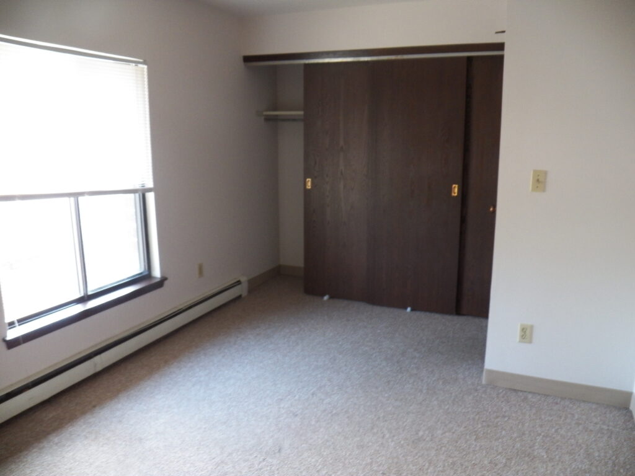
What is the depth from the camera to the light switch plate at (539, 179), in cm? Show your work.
Edge pixels: (538, 169), (538, 192)
Physical span across the view: about 12.1 cm
Span in the image = 192 - 169 = 23 px
Focal length: about 510 px
Depth = focal length * physical span / span in the image = 510 * 12.1 / 23 = 268.3 cm
